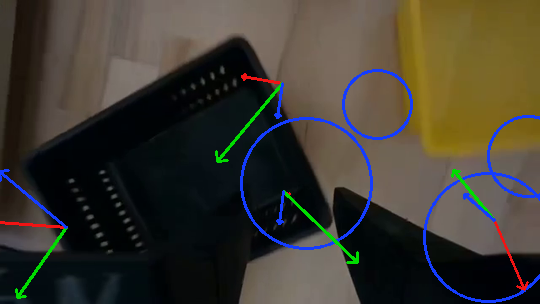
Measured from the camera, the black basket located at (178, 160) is 22 centimeters away.
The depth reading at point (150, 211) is 22 centimeters.
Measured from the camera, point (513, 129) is 19 centimeters away.
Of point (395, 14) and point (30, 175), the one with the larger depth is point (395, 14).
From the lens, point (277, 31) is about 20 centimeters away.
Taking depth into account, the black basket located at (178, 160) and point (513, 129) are 25 centimeters apart.
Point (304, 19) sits 20 centimeters from the camera.
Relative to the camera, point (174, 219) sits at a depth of 22 centimeters.
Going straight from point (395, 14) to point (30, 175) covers 26 centimeters.
